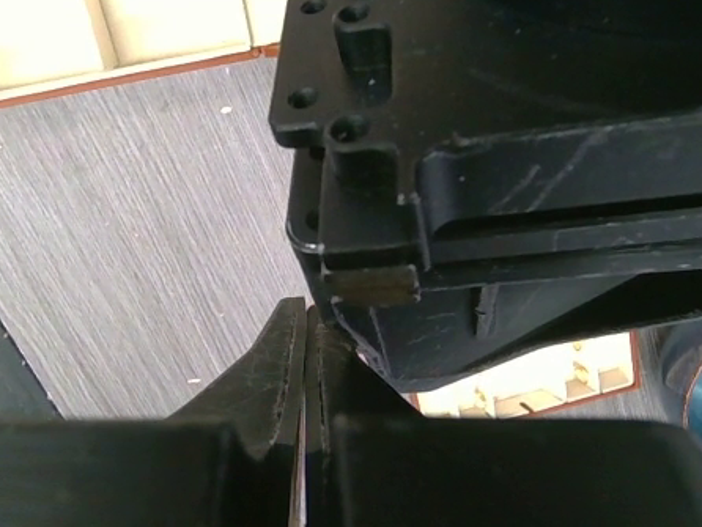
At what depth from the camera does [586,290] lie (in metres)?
0.112

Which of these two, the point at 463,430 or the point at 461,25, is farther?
the point at 461,25

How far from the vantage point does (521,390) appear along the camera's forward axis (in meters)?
0.444

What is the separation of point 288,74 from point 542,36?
0.030 meters

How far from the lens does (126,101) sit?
0.347m

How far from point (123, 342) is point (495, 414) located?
0.259 m

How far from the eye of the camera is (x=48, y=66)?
327 mm

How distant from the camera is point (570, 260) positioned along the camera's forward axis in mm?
72

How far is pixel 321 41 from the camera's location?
0.255 ft

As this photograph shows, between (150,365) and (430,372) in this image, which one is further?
(150,365)

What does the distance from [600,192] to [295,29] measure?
0.150 feet

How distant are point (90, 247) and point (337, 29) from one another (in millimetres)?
348

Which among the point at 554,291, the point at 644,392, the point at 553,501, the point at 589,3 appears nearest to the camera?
the point at 553,501

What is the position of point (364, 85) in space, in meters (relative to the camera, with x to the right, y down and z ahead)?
(0.001, -0.020, 0.070)

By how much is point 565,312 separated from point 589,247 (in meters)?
0.051

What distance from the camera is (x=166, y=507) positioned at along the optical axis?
1.24 inches

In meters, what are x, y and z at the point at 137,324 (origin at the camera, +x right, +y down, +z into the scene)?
(-0.141, 0.040, 0.402)

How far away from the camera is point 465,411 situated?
1.452 ft

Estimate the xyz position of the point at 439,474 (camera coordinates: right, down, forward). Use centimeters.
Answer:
(0.5, 1.1, 3.3)

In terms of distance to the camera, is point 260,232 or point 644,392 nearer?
point 260,232

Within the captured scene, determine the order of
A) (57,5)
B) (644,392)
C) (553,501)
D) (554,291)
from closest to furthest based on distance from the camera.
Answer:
(553,501)
(554,291)
(57,5)
(644,392)

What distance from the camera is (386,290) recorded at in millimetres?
62

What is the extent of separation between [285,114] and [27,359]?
1.310 ft
